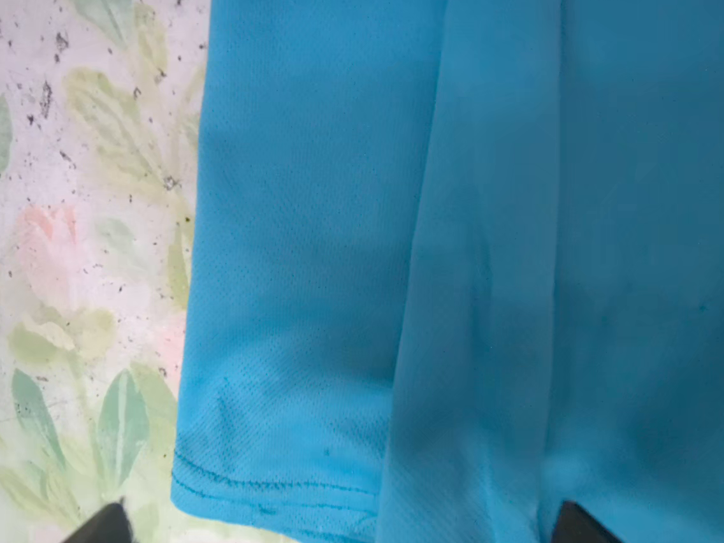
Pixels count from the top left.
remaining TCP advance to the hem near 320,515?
Still 0.038 meters.
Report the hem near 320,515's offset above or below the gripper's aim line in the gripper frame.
It's 0.048 meters down.
